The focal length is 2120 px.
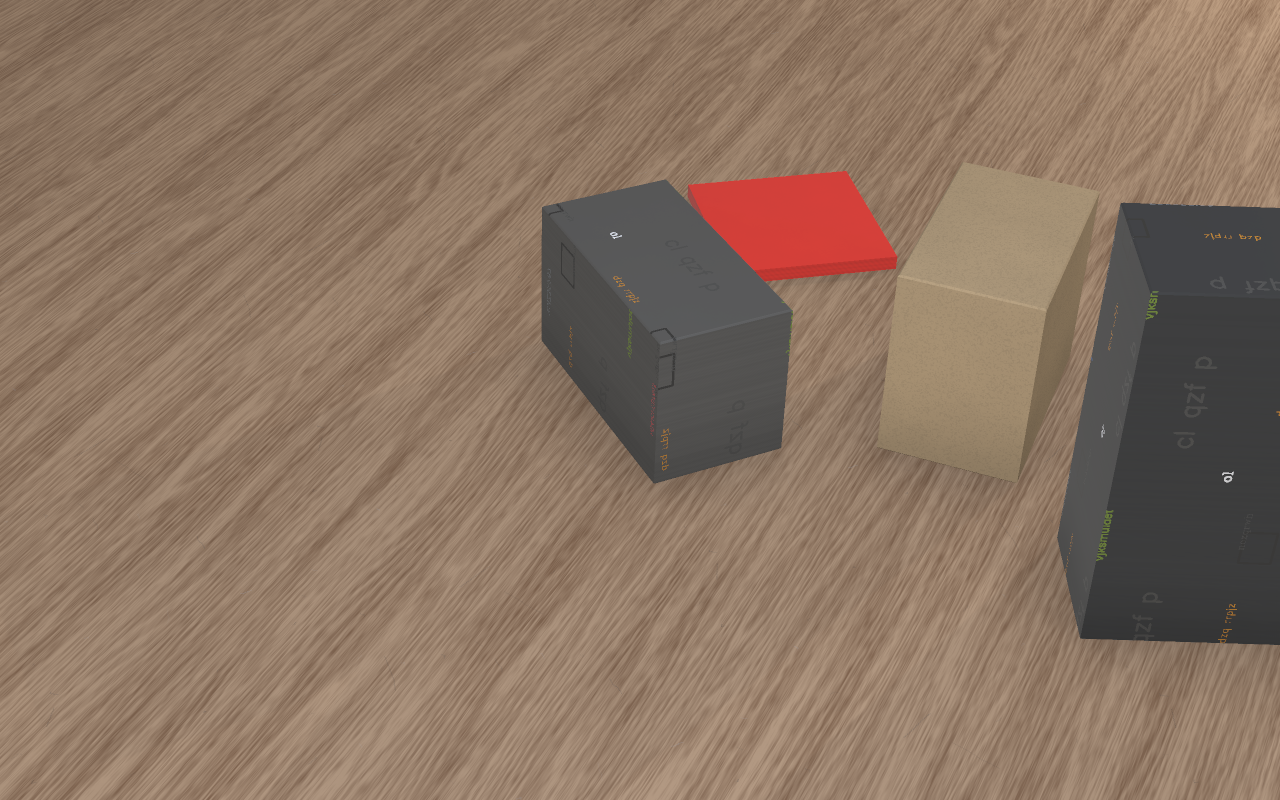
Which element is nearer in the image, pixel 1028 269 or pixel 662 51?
pixel 1028 269

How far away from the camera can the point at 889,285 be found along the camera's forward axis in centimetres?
108.6

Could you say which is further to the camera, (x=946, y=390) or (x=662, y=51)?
(x=662, y=51)

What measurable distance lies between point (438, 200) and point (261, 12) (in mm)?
255

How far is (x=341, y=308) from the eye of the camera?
1.053 meters

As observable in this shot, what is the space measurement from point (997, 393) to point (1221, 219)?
149 millimetres

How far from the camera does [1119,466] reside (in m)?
0.819

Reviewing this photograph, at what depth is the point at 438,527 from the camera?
36.14 inches

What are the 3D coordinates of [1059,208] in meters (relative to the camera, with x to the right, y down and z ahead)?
(0.191, -0.087, 0.968)

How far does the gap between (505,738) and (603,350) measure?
21.4 cm

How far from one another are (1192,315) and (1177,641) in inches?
6.36

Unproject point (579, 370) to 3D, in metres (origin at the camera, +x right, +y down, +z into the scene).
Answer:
(-0.028, -0.014, 0.997)

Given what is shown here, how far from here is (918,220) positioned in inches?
44.83

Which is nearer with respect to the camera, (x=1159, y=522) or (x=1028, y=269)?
(x=1159, y=522)

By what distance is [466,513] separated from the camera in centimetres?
92.6

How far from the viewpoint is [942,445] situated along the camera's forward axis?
0.959m

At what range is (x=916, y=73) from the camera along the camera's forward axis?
4.191 ft

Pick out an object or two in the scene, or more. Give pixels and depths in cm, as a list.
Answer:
- tile [796, 225]: 111.6 cm
